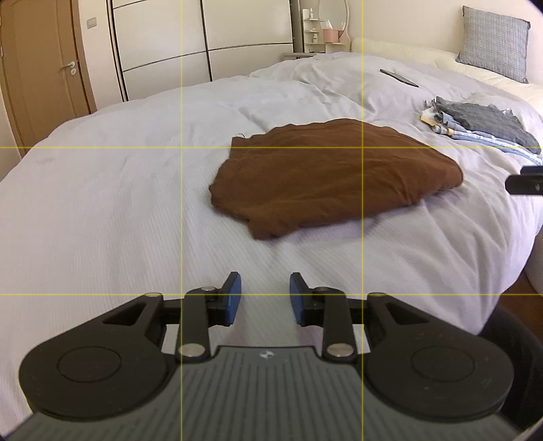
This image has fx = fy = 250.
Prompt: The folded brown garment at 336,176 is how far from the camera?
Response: 25.0cm.

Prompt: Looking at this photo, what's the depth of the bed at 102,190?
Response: 32.9cm.

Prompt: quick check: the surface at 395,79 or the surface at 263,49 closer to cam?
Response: The surface at 395,79.

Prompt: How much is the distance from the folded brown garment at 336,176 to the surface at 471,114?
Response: 52.0cm.

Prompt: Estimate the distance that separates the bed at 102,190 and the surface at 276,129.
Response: 29.1cm.

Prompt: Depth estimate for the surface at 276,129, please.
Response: 37.2cm.

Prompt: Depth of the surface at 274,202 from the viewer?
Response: 23.7cm.

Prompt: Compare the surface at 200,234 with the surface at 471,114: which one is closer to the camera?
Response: The surface at 200,234.

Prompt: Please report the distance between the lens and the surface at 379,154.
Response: 26.2cm.

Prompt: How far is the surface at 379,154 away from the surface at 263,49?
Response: 232.1cm.

